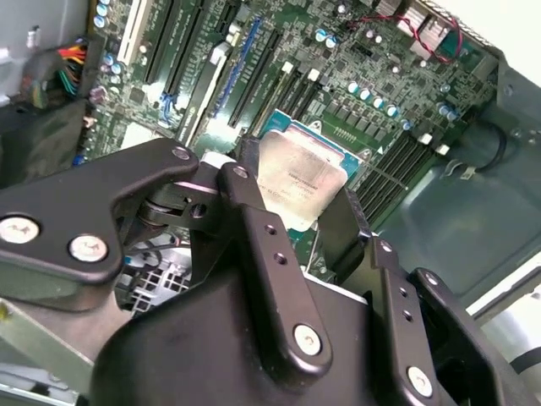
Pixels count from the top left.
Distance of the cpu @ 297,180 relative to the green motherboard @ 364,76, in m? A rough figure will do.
0.17 m
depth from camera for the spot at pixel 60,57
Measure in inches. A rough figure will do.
9 in
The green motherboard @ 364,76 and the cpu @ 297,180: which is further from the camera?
the green motherboard
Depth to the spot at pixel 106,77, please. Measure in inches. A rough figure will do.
11 in
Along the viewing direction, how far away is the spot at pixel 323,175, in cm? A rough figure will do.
15 cm
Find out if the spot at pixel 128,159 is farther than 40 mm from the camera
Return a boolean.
true
